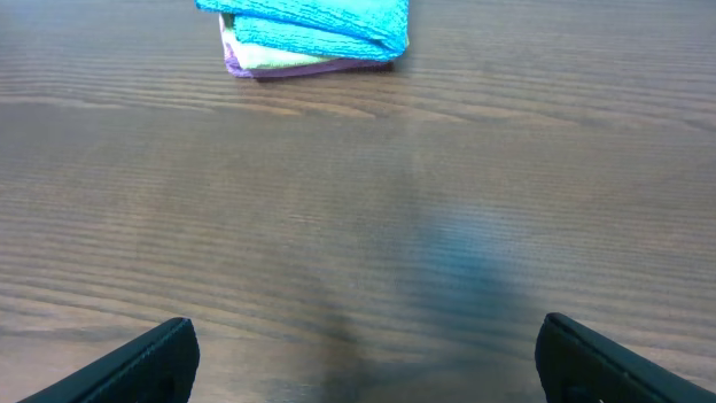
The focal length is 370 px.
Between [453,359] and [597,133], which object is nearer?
[453,359]

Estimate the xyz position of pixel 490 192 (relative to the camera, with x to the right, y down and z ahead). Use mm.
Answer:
(89, -6, 250)

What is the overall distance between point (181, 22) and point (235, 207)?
0.274 metres

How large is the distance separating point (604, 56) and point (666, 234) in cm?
19.1

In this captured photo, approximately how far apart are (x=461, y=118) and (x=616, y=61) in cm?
16.5

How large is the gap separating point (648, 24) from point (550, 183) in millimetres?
249

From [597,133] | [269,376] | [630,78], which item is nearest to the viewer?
[269,376]

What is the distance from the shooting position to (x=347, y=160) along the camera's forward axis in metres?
0.274

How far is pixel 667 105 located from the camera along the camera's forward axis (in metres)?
0.293

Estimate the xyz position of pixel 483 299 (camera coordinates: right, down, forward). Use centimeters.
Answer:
(7.0, 5.4, 20.7)

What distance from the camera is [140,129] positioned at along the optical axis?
30.4 centimetres

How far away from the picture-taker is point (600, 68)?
12.78 inches

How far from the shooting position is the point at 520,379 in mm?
182

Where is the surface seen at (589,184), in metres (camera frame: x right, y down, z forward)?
(0.157, -0.012, 0.250)

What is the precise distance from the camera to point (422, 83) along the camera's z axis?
1.059 feet

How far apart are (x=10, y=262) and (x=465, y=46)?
1.282ft

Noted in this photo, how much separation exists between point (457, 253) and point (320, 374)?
0.104m

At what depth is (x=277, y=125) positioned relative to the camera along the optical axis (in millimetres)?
299

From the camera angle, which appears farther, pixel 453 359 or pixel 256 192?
pixel 256 192

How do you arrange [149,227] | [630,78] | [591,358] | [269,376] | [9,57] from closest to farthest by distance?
[591,358] < [269,376] < [149,227] < [630,78] < [9,57]

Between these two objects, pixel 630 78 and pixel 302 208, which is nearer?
pixel 302 208

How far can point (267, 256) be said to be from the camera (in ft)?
0.752

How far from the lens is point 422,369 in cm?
18.7
